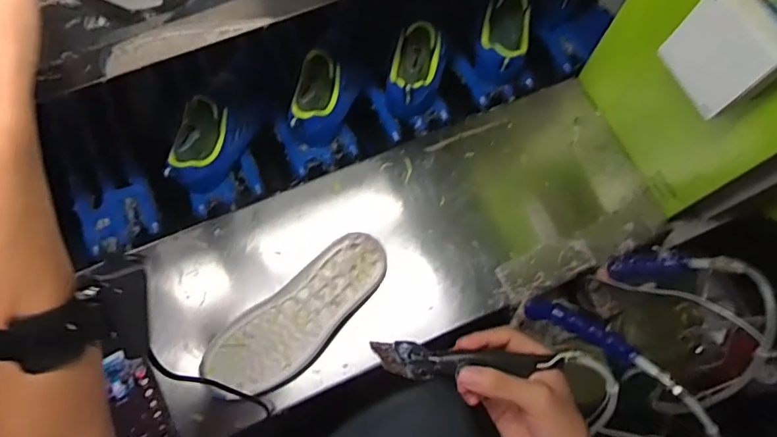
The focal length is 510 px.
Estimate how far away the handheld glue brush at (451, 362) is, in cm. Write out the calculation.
Opposite edges: (370, 346), (563, 362)
Real size across the line of sight: about 15.5 cm
Apparent size = sqrt((563 - 370)^2 + (362 - 346)^2) = 194 px
Distance from the camera = focal length * real size / apparent size = 510 * 15.5 / 194 = 40.7 cm
